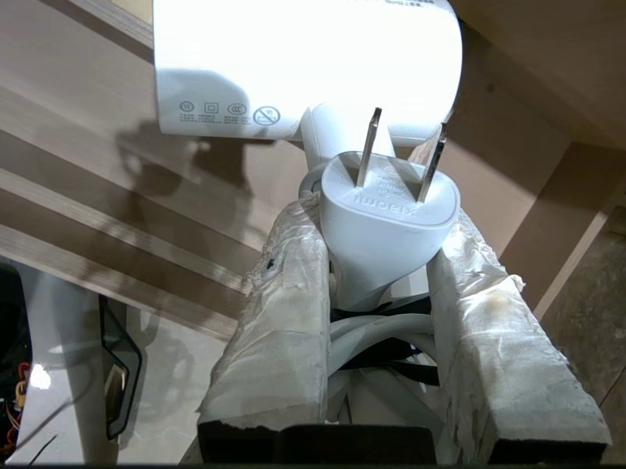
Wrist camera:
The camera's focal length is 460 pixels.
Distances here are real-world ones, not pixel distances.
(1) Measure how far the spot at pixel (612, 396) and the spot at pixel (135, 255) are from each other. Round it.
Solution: Straight-line distance, the spot at pixel (612, 396) to the spot at pixel (135, 255): 56 centimetres.
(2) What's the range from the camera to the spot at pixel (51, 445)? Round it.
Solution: The spot at pixel (51, 445) is at a depth of 68 centimetres.
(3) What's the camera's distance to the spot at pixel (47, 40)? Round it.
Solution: The spot at pixel (47, 40) is at a depth of 45 centimetres.
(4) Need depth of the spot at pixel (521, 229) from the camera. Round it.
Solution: Measured from the camera, the spot at pixel (521, 229) is 60 centimetres away.
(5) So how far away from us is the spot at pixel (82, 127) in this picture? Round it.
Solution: The spot at pixel (82, 127) sits 48 centimetres from the camera.
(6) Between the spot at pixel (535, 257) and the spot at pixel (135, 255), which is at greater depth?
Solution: Of the spot at pixel (535, 257) and the spot at pixel (135, 255), the camera is farther from the spot at pixel (535, 257).
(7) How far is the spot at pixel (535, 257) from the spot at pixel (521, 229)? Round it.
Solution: The 3D distance between the spot at pixel (535, 257) and the spot at pixel (521, 229) comes to 6 centimetres.
